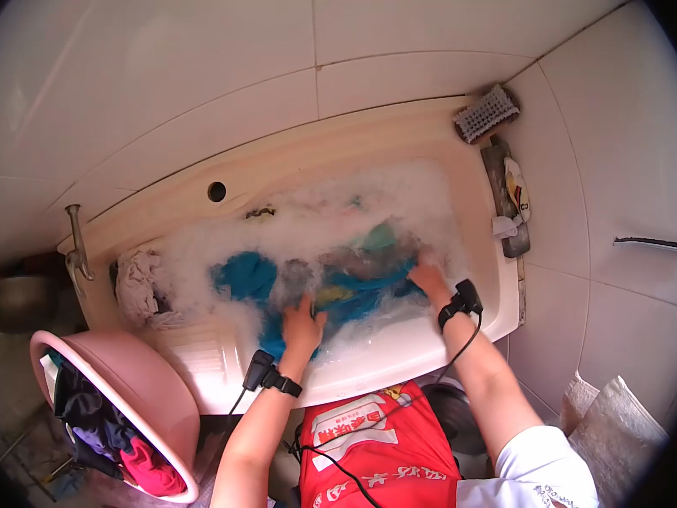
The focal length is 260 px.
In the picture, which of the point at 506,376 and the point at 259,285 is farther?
the point at 259,285

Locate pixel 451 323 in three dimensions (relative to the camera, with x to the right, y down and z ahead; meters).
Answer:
(0.204, 0.128, 0.428)

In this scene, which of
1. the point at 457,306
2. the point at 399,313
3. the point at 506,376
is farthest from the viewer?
the point at 399,313

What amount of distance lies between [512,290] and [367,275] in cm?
30.7

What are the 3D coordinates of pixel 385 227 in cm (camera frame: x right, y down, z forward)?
(9.9, -5.5, 54.0)

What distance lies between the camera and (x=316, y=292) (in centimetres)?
51.8

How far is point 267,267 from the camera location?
19.61 inches

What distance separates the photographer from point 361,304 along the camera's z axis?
54.2cm

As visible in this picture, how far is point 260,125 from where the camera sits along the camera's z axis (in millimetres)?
332

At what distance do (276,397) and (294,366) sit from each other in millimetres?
68

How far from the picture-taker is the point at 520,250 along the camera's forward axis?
398 millimetres

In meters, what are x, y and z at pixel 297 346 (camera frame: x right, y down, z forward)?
(-0.071, 0.165, 0.438)

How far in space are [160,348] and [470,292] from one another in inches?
26.74

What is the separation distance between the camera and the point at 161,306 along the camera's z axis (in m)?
0.472

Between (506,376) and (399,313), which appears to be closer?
(506,376)

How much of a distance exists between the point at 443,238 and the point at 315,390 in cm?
40.0

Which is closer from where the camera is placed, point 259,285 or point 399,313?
point 259,285

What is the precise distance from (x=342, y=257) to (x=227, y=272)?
0.766 feet

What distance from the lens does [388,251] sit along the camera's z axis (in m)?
0.529

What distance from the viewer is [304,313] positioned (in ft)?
1.623

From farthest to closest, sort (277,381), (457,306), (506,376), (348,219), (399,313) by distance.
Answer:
1. (399,313)
2. (348,219)
3. (457,306)
4. (277,381)
5. (506,376)

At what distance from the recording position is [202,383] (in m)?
0.450

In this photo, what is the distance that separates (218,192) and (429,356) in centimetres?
47.8
